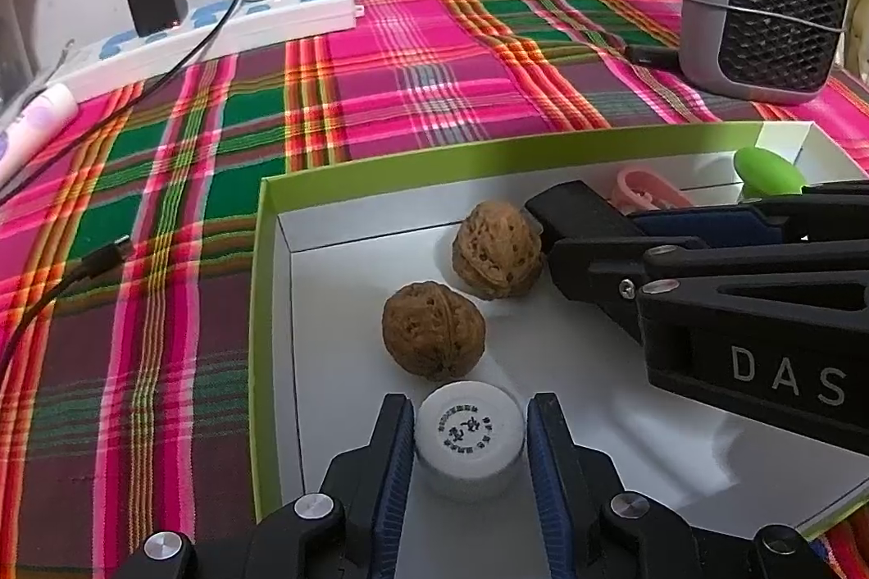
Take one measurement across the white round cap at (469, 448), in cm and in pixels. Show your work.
Actual size ~ 2.9 cm
Endpoints: (469, 380), (469, 501)
Size in pixels = 501 - 380 = 121 px
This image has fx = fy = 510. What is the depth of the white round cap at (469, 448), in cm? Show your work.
Distance from the camera = focal length * actual size / size in pixels = 510 * 2.9 / 121 = 12.2 cm
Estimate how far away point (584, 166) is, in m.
0.179
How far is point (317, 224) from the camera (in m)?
0.167
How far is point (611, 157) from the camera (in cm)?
17.9
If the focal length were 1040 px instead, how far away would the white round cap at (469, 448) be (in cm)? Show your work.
Distance from the camera = focal length * actual size / size in pixels = 1040 * 2.9 / 121 = 24.9 cm
